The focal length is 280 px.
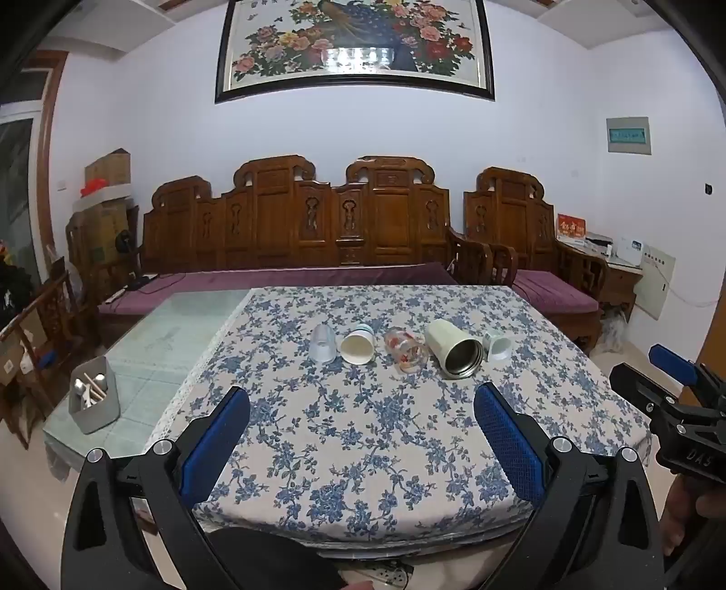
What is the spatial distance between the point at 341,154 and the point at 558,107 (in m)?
1.688

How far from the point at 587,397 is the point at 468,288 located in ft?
2.029

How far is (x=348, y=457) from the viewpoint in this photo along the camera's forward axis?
37.1 centimetres

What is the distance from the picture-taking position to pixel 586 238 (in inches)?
59.79

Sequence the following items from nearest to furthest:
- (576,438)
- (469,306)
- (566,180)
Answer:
(576,438), (469,306), (566,180)

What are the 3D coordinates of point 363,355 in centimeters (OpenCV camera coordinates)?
(0.1, 9.9, 58.0)

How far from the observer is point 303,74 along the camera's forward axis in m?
1.244

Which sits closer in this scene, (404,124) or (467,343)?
(467,343)

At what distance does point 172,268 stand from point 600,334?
2.872 meters

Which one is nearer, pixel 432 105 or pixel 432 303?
pixel 432 303

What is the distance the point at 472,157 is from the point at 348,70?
0.954 metres

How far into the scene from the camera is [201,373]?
0.530 metres

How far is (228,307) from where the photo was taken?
844 mm

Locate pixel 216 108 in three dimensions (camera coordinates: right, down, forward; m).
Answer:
(-0.970, -1.331, 1.306)

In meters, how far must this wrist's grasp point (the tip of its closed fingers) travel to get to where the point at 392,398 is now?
0.387

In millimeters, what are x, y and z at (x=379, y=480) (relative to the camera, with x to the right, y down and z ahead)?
(23, 238, 333)

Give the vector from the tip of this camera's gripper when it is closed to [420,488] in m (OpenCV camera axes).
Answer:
(0.080, 0.210, 0.187)

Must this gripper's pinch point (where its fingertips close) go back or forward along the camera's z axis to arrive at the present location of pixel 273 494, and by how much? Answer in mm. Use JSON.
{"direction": "forward", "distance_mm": 173}

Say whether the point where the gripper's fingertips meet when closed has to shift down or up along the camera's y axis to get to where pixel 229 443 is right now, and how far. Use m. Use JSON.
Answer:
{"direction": "down", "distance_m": 0.018}

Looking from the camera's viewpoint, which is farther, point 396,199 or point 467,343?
point 396,199

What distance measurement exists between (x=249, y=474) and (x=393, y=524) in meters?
0.212

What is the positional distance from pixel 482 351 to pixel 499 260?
826 millimetres

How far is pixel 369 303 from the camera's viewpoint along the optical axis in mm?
859

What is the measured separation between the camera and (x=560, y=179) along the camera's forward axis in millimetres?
1468

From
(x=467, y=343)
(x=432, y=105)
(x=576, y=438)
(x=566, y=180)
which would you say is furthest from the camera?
(x=566, y=180)

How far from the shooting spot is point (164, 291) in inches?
49.73

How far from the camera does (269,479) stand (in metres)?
0.325
